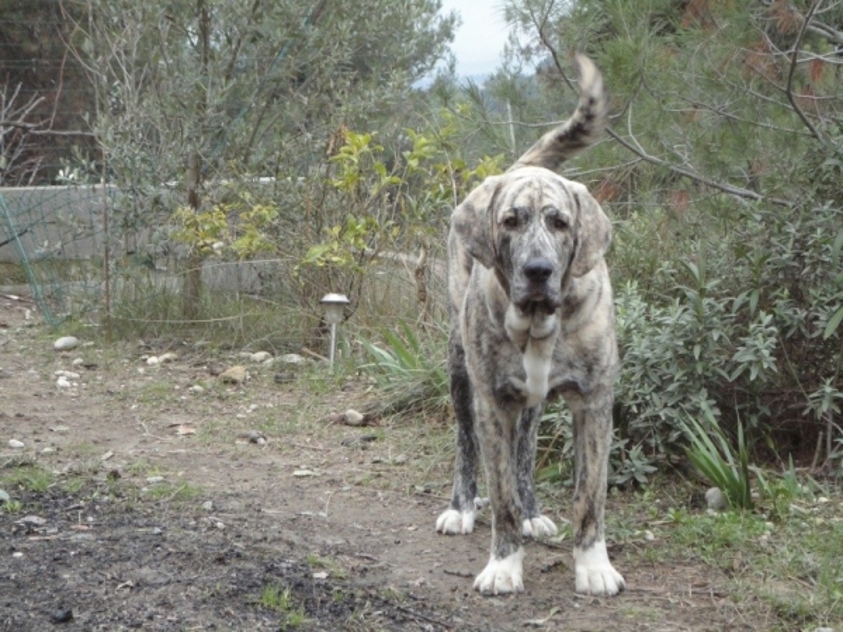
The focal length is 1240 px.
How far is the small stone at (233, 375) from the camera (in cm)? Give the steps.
Edges: (219, 377), (247, 373)
True size ≈ 17.5 cm
Size in the image = √((247 − 219)² + (377 − 373)²) = 28 px
Distance from the camera = focal length × true size / size in the image = 1240 × 17.5 / 28 = 775.0 cm
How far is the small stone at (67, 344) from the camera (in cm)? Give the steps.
Edges: (53, 344), (78, 342)
True size ≈ 17.5 cm
Size in the image = √((78 − 53)² + (344 − 342)²) = 25 px
Distance from the camera = focal length × true size / size in the image = 1240 × 17.5 / 25 = 868.0 cm
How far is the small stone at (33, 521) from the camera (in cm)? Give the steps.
Edges: (19, 519), (46, 522)
True size ≈ 9.8 cm
Size in the image = √((46 − 19)² + (522 − 519)²) = 27 px
Distance from the camera = focal length × true size / size in the image = 1240 × 9.8 / 27 = 450.1 cm
